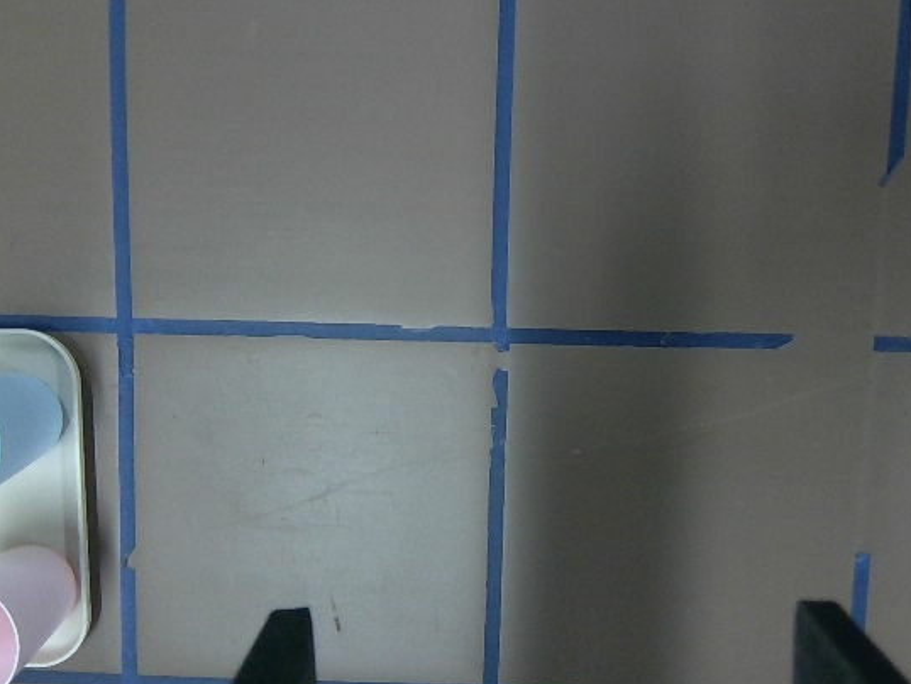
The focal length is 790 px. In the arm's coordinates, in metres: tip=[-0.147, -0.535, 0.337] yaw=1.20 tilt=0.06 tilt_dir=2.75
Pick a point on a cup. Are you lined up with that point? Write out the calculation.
Cup: at (7, 600)
Where the gripper would land: (512, 401)
Error right in the image ≈ -0.285 m
Error up in the image ≈ -0.097 m
Image right, in the arm's axes = (cos(yaw), sin(yaw)) = (cos(1.20), sin(1.20)) = (0.362, 0.932)
Image up, in the arm's axes = (-sin(yaw), cos(yaw)) = (-0.932, 0.362)
Move = error right · image right + error up · image up = -0.285 · (0.362, 0.932) + (-0.097) · (-0.932, 0.362) = (-0.013, -0.301) m
Goal = tip + move = (-0.147, -0.535) + (-0.013, -0.301) = (-0.160, -0.836) m
Distance to move = √((-0.013)² + (-0.301)²) = 0.301 m
Lined up (within 0.02 m)? 0.301 ≥ 0.02, so no
